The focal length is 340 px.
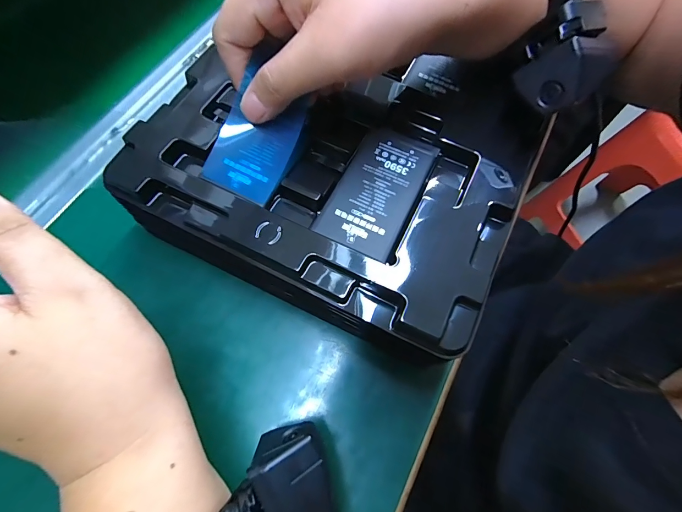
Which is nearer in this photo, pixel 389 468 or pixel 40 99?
pixel 389 468

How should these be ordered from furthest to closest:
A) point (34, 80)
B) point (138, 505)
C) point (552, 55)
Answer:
point (34, 80) > point (552, 55) > point (138, 505)

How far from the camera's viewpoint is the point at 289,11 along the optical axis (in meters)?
0.150

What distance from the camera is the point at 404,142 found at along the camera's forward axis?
8.12 inches

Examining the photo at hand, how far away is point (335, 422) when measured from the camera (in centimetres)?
19.6

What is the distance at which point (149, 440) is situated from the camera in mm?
128

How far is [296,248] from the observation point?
6.70 inches

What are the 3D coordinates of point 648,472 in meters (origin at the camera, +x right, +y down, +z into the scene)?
(0.125, 0.087, 0.136)

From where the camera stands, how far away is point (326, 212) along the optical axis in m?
0.184

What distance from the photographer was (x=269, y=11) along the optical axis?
5.96 inches

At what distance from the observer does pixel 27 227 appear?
12.8 cm

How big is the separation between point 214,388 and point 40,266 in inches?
4.38

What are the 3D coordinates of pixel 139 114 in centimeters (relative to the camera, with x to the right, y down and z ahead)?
(-17.7, -12.4, 29.5)

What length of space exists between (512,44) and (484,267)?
133 mm

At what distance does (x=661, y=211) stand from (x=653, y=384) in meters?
0.093

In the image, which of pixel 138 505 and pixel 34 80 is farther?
pixel 34 80

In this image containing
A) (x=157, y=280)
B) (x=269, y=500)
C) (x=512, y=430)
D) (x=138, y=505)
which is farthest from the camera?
(x=157, y=280)

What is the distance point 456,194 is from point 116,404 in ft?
0.611

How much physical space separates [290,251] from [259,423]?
0.332 ft

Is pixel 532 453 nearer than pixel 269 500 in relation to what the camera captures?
No

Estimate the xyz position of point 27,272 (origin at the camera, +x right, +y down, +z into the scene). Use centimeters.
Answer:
(-11.4, 0.6, 12.2)

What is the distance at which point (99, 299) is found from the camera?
130mm
